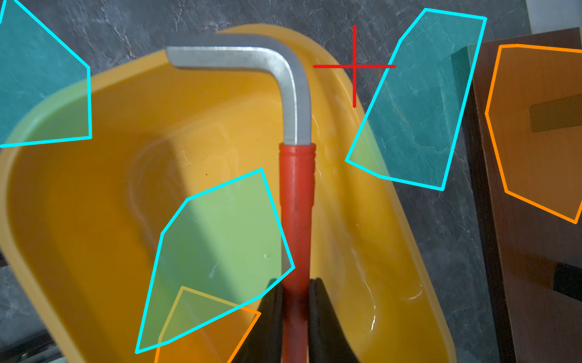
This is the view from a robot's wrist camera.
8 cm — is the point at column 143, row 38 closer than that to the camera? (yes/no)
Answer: No
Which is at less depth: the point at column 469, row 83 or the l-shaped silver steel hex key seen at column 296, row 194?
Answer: l-shaped silver steel hex key seen at column 296, row 194
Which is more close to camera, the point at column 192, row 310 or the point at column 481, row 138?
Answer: point at column 192, row 310
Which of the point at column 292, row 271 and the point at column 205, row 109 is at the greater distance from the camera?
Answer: point at column 205, row 109
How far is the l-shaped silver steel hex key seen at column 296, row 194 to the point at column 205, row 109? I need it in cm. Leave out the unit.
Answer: 11.0
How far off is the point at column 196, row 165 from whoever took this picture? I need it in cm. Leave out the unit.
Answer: 14.9
